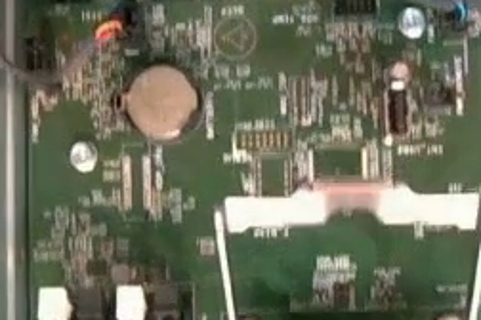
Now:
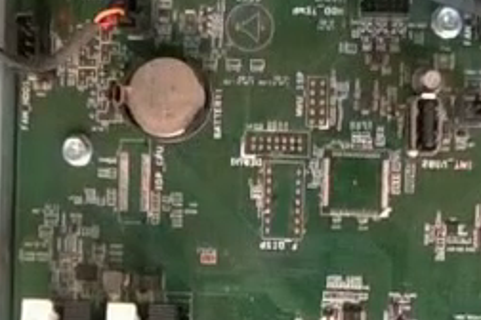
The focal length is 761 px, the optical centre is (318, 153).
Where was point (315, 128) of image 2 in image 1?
[299, 124]
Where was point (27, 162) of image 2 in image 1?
[38, 170]
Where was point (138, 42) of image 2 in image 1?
[134, 57]
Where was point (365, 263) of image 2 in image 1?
[351, 245]
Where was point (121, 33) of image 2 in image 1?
[119, 48]
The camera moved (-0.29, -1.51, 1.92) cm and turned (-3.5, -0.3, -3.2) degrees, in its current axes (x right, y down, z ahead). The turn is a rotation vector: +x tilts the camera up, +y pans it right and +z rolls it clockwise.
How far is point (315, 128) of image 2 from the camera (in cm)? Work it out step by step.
In image 1: (299, 124)
Lens distortion: small
With the camera's turn undone = (299, 124) rotated by (3.5, 0.3, 3.2) degrees = (306, 76)
Shift in y = 76 - 128 = -52 px
Pixels from centre = 76 - 153 = -77 px
Depth = (focal length * move down - pixels from centre * move ahead) / shift = (761 * (-1.51) - (-77) * 1.92) / (-52) = (-1149.11 - (-147.84)) / (-52) = -1001.27 / (-52) = 19.3 cm
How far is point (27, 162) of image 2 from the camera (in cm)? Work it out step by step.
In image 1: (38, 170)
Lens distortion: small
With the camera's turn undone = (38, 170) rotated by (3.5, 0.3, 3.2) degrees = (43, 108)
Shift in y = 108 - 162 = -54 px
Pixels from centre = 108 - 153 = -45 px
Depth = (focal length * move down - pixels from centre * move ahead) / shift = (761 * (-1.51) - (-45) * 1.92) / (-54) = (-1149.11 - (-86.4)) / (-54) = -1062.71 / (-54) = 19.7 cm
